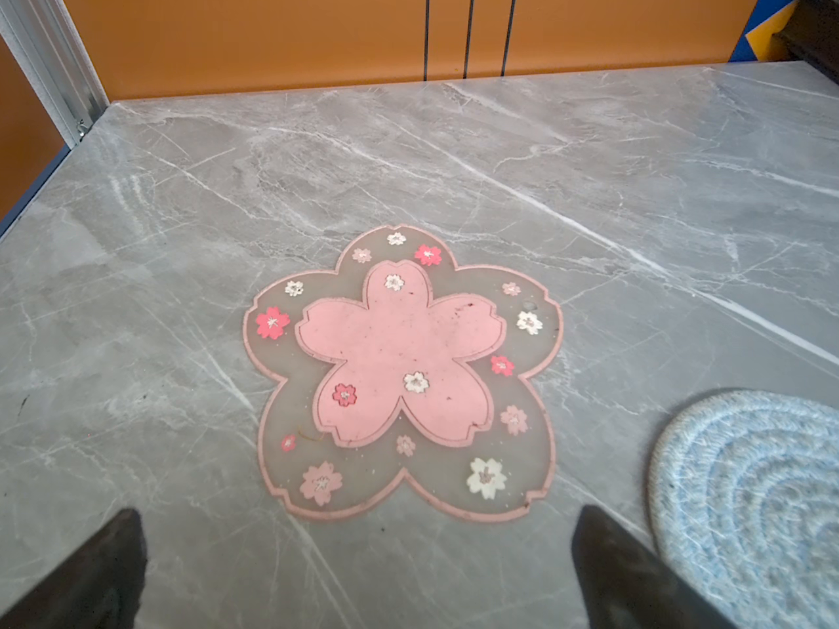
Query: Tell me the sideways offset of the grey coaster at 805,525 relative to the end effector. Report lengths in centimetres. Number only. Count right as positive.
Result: 15.0
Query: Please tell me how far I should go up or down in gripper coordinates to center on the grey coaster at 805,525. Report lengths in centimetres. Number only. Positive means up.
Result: -4.8
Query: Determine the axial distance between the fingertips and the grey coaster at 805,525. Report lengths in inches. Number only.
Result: 1.4
